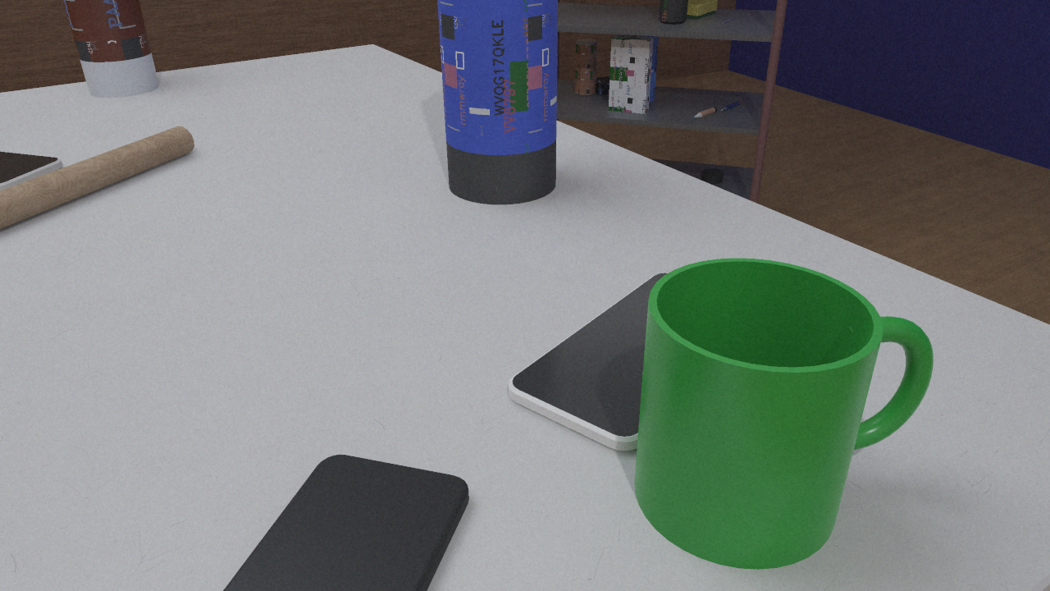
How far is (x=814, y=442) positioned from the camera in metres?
0.263

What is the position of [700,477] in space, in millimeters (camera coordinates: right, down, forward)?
(63, 65, 279)

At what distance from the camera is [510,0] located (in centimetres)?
53.0

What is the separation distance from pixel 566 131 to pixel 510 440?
467mm

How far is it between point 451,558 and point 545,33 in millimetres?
390

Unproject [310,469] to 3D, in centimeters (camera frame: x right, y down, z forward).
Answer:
(-9.4, 7.6, 34.1)

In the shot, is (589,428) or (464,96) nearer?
(589,428)

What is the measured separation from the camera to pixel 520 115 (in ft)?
1.873

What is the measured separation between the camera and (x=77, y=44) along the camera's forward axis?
2.865ft

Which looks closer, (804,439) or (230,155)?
(804,439)

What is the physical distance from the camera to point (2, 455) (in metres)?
0.351

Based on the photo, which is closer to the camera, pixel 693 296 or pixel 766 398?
pixel 766 398

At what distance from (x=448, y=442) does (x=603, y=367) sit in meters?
0.089

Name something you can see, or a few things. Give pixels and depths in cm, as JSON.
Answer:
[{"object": "mug", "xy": [758, 427], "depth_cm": 25.9}]

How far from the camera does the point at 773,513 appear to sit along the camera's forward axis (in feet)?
0.909

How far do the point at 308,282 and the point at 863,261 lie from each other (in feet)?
1.185

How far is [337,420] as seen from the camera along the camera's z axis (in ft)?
1.218

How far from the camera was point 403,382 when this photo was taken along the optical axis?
0.398m
